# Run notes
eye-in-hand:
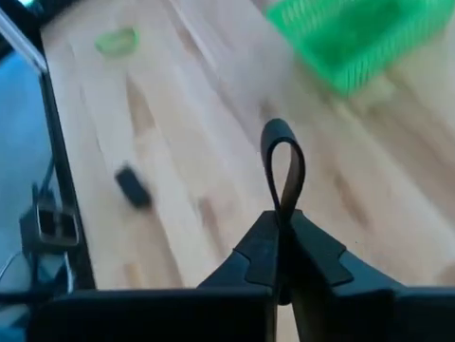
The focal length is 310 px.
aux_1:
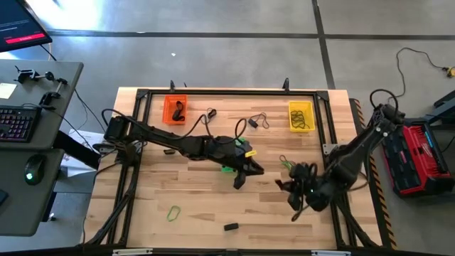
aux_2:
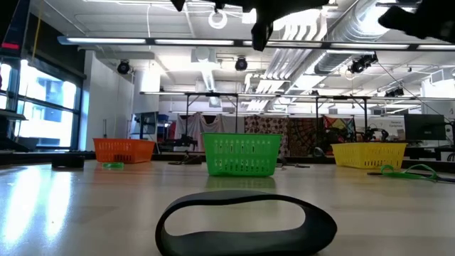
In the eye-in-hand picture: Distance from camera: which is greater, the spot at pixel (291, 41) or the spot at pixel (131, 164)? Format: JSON {"value": "spot at pixel (131, 164)"}
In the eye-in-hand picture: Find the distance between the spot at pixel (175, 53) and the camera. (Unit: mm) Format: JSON {"value_mm": 416}
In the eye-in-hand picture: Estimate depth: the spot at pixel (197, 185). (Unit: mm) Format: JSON {"value_mm": 328}
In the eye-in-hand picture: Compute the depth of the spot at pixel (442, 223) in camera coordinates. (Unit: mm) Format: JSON {"value_mm": 221}
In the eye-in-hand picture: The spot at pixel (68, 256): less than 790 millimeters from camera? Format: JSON {"value": true}
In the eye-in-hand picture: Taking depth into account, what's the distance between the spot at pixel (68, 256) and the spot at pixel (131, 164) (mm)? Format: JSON {"value_mm": 119}
